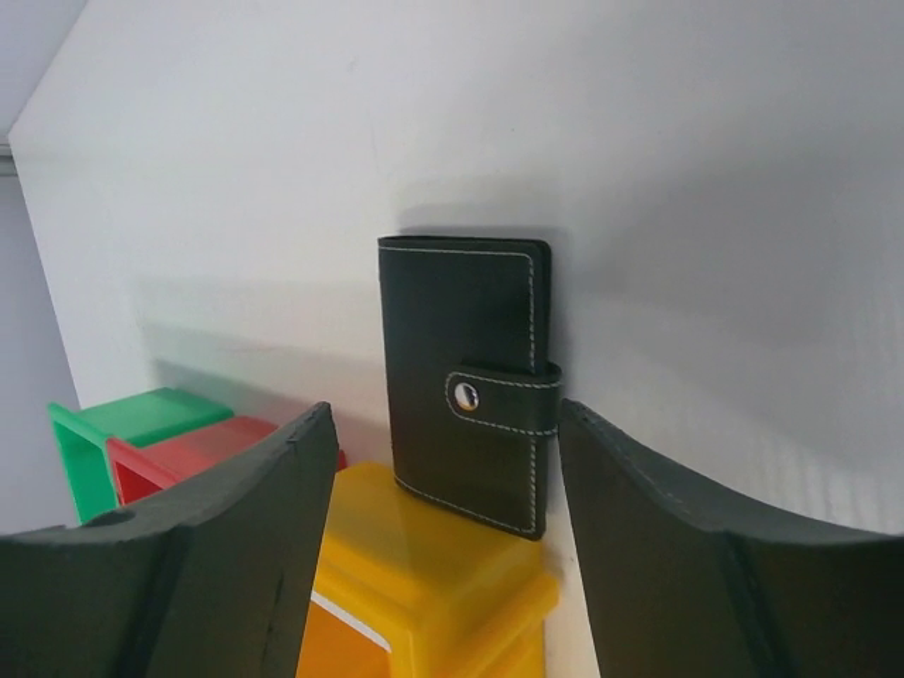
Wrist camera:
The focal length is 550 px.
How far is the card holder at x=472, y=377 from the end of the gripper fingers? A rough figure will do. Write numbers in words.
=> four centimetres
